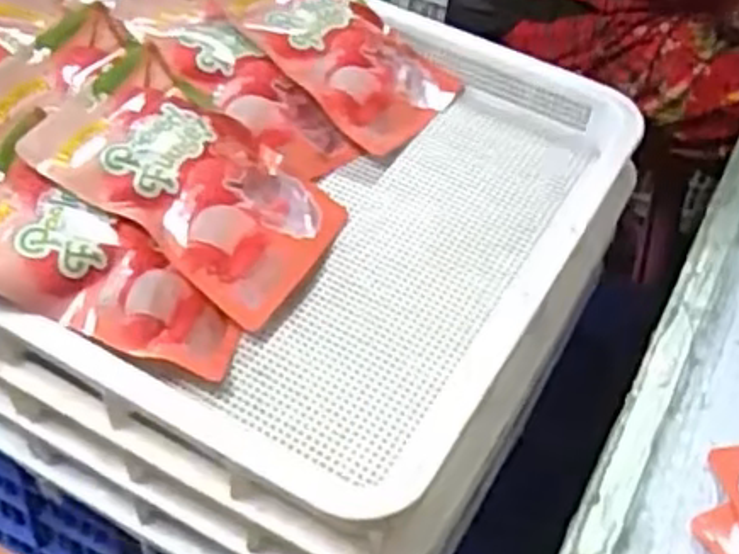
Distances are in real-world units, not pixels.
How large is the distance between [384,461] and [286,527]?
84 mm

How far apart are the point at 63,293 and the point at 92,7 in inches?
11.26

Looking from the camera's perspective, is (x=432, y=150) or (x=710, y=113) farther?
(x=710, y=113)

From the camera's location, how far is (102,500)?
801mm

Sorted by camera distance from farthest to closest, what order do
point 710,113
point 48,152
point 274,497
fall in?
point 710,113, point 48,152, point 274,497

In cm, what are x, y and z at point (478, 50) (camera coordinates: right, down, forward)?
(10.4, -21.7, 93.3)

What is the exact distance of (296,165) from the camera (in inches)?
32.76

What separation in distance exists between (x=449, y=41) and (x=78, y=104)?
0.361 m

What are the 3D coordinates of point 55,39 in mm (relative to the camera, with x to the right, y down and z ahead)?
(-252, -190, 787)

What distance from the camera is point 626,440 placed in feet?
2.164

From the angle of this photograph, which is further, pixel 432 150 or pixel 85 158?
pixel 432 150

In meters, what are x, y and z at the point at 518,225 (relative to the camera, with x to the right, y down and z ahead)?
(0.126, -0.044, 0.833)

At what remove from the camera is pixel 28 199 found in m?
0.708

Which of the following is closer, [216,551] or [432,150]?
[216,551]

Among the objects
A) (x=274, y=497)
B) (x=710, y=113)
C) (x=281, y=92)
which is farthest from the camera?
(x=710, y=113)

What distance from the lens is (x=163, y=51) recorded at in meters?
0.818

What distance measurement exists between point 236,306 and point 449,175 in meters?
0.249

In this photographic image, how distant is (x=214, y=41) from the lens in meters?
0.857

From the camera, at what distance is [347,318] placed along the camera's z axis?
757 mm

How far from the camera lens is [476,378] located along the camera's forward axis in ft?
2.283

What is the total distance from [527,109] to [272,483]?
18.36 inches

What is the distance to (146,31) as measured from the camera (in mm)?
836

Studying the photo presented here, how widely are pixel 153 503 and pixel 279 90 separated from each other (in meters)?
0.353
